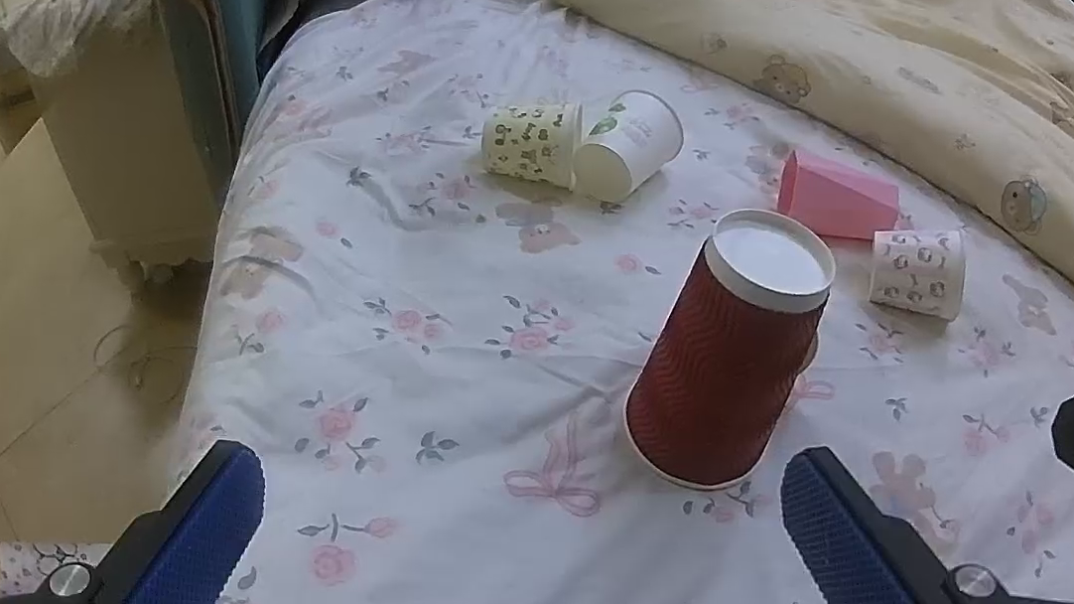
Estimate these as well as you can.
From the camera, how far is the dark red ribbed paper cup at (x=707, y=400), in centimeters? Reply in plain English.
From the viewpoint of this photo, the dark red ribbed paper cup at (x=707, y=400) is 26.9 centimeters away.
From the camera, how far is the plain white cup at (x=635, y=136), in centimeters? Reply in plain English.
From the viewpoint of this photo, the plain white cup at (x=635, y=136) is 45.2 centimeters away.
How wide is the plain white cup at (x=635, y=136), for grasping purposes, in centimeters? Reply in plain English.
A gripper closing on the plain white cup at (x=635, y=136) needs an opening of about 5.9 centimeters.
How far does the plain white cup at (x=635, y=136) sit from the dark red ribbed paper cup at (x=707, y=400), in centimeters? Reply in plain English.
The distance of the dark red ribbed paper cup at (x=707, y=400) from the plain white cup at (x=635, y=136) is about 24.5 centimeters.
